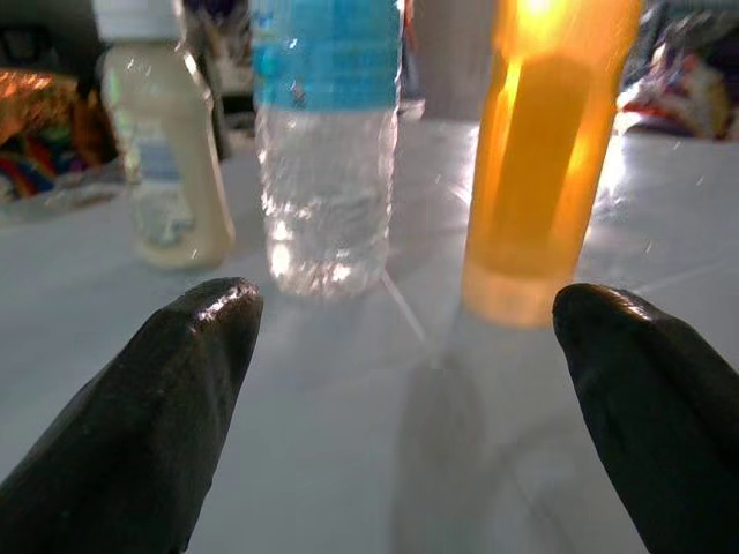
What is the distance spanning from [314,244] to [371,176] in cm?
4.7

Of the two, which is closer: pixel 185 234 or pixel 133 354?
pixel 133 354

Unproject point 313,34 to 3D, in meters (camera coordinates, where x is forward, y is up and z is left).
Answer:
(0.185, 0.093, 0.022)

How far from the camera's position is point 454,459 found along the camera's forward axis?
0.15 meters

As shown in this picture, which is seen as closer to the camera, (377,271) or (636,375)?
(636,375)

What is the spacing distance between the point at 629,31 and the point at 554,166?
0.176ft

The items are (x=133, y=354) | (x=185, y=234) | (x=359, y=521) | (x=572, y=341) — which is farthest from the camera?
(x=185, y=234)

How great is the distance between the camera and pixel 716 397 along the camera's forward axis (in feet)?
0.20

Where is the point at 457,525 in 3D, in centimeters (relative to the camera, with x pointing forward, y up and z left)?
(13.3, -7.2, -2.5)

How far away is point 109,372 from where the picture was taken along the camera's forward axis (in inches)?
2.50

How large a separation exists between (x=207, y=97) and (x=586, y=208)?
185mm

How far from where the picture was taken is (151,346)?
6.8 centimetres

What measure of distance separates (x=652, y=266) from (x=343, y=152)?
203mm

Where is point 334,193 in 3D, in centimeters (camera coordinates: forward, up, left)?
(21.7, 3.5, 1.6)

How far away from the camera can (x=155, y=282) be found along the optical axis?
0.831 ft

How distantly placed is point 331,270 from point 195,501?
0.17 meters

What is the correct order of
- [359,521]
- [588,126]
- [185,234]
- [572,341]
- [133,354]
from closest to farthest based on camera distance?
[133,354] → [572,341] → [359,521] → [588,126] → [185,234]

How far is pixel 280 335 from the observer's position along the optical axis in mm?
212

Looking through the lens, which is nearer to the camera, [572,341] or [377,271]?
[572,341]

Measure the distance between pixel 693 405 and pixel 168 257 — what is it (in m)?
0.26

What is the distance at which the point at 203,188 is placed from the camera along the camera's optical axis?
0.791ft

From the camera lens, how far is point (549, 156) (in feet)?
0.64

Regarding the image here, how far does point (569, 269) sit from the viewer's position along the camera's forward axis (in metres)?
0.22
